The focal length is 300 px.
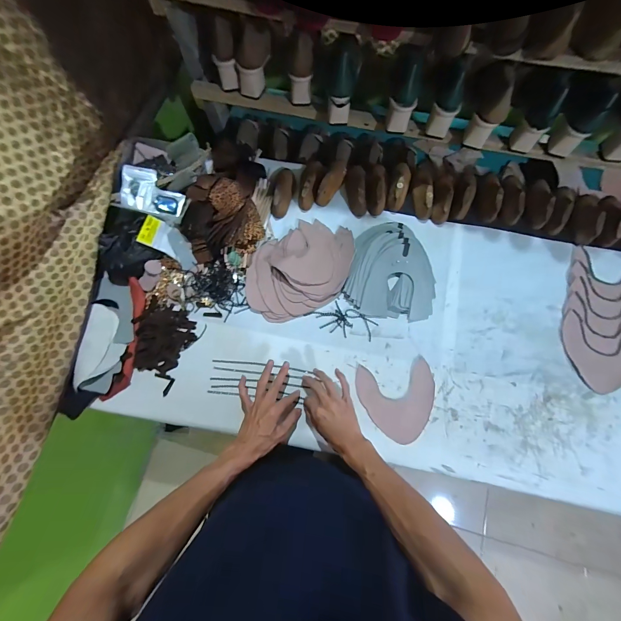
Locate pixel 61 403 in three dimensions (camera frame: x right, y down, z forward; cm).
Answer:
(-51.0, 19.0, 60.6)

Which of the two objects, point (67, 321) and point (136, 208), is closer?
point (67, 321)

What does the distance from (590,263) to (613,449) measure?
0.417 metres

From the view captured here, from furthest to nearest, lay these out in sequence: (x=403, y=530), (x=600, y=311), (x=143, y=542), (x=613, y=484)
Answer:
(x=600, y=311)
(x=613, y=484)
(x=403, y=530)
(x=143, y=542)

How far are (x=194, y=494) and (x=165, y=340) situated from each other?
0.347m

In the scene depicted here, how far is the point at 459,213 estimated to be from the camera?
2.353ft

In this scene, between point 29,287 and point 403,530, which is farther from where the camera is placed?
point 29,287

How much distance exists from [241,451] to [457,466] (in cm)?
43.1

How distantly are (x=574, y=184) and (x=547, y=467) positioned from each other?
2.672 feet

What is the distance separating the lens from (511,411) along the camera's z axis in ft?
2.073

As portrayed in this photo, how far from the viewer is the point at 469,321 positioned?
2.213 feet

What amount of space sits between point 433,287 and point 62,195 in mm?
884

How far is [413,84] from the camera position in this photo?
59.1 centimetres

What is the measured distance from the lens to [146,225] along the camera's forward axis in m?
0.672

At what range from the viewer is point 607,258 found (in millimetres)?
721

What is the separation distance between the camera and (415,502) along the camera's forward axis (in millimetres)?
412

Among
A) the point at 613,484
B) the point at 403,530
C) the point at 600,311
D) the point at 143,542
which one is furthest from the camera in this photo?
the point at 600,311

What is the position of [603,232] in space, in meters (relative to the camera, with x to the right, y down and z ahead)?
(0.675, -0.179, 0.682)

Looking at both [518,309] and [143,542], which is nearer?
[143,542]

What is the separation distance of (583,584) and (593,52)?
1803 millimetres

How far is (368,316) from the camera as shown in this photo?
0.681 meters

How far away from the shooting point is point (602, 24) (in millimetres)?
459

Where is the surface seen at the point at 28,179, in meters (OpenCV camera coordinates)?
(-0.539, -0.249, 0.566)
